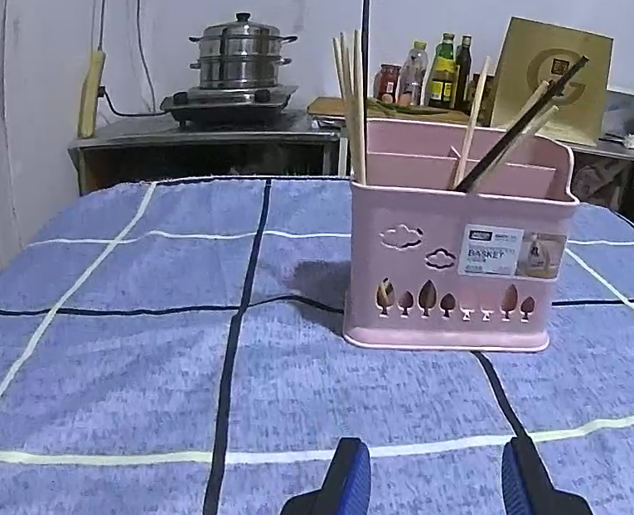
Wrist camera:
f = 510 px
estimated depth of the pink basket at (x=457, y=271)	0.318 metres
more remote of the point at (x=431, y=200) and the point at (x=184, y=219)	the point at (x=184, y=219)
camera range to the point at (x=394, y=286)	0.327 metres
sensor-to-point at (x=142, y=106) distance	1.667 metres
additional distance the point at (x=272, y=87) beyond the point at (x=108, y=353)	1.090 metres
